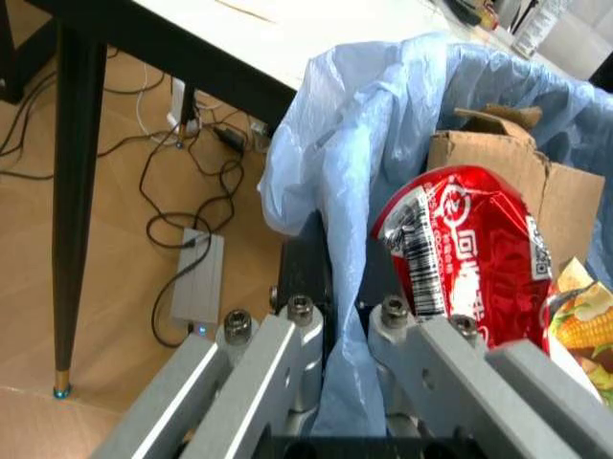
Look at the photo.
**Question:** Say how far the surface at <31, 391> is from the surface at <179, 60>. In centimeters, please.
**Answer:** 76.7 cm or so.

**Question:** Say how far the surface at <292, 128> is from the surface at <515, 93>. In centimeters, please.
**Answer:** 12.6 cm or so.

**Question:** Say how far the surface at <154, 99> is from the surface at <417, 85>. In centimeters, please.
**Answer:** 133.4 cm or so.

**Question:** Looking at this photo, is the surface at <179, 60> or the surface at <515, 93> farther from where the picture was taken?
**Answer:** It would be the surface at <179, 60>.

